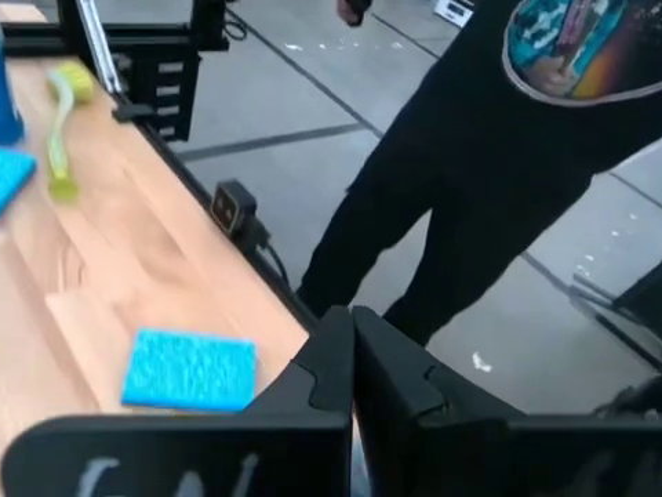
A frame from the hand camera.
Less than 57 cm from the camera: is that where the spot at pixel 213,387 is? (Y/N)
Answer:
Y
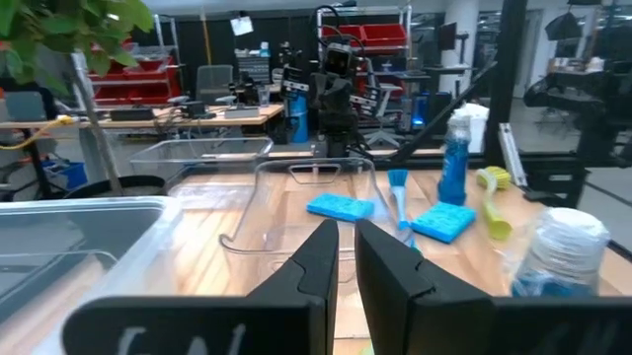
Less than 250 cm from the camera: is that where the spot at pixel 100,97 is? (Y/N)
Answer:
N
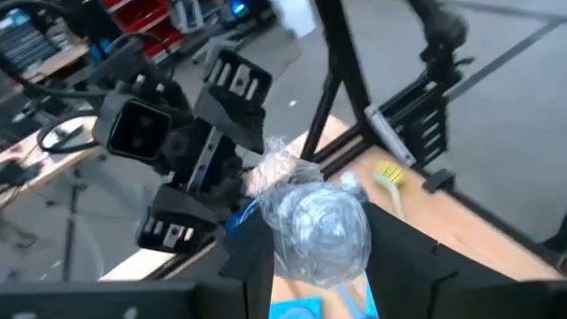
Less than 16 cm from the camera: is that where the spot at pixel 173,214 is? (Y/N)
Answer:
N
